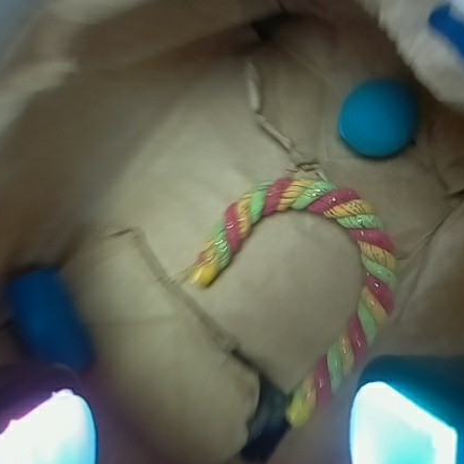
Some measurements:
what is distance of the round blue ball @ [377, 121] to the camera
Roughly is fine.
Answer:
175 mm
width of the round blue ball @ [377, 121]? Roughly is fine.
Answer:
39 mm
